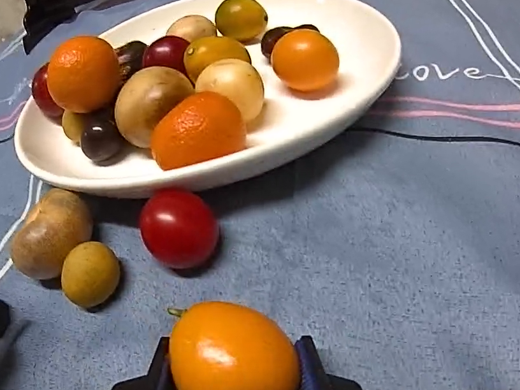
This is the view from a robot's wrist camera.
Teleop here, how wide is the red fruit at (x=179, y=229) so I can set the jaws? 3.4 cm
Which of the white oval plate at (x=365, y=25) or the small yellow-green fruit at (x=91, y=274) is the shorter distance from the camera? the small yellow-green fruit
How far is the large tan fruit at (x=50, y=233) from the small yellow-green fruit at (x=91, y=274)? 3.2 cm
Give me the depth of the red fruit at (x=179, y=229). 14.9 cm
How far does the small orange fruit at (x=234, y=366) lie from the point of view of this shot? 9.5 cm
